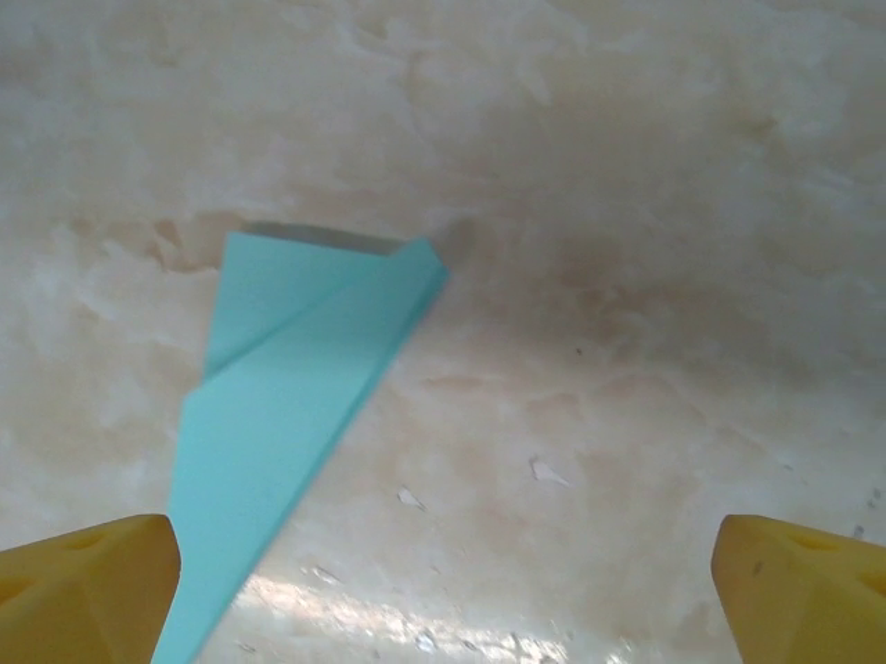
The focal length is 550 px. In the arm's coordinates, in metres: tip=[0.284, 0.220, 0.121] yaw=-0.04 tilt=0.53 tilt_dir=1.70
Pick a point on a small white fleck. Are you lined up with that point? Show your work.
Small white fleck: pixel (543, 471)
Spot straight below the gripper: (473, 453)
Gap right in the image ≈ 0.026 m
Gap up in the image ≈ -0.006 m
Image right, in the arm's axes = (cos(yaw), sin(yaw)) = (cos(-0.04), sin(-0.04)) = (0.999, -0.040)
Image up, in the arm's axes = (-sin(yaw), cos(yaw)) = (0.040, 0.999)
Move = gap right × image right + gap up × image up = 0.026 × (0.999, -0.040) + (-0.006) × (0.040, 0.999) = (0.026, -0.007) m
Goal = tip + move = (0.284, 0.220) + (0.026, -0.007) = (0.310, 0.213) m
Length of the move = √(0.026² + (-0.007)²) = 0.027 m
Lined up (within 0.02 m)? 0.027 ≥ 0.02, so no
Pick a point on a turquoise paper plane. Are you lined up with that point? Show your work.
Turquoise paper plane: pixel (302, 346)
Spot straight below the gripper: (473, 453)
Gap right in the image ≈ -0.064 m
Gap up in the image ≈ 0.040 m
Image right, in the arm's axes = (cos(yaw), sin(yaw)) = (cos(-0.04), sin(-0.04)) = (0.999, -0.040)
Image up, in the arm's axes = (-sin(yaw), cos(yaw)) = (0.040, 0.999)
Move = gap right × image right + gap up × image up = -0.064 × (0.999, -0.040) + 0.040 × (0.040, 0.999) = (-0.062, 0.043) m
Goal = tip + move = (0.284, 0.220) + (-0.062, 0.043) = (0.222, 0.263) m
Length of the move = √((-0.062)² + 0.043²) = 0.075 m
Lined up (within 0.02 m)? 0.075 ≥ 0.02, so no
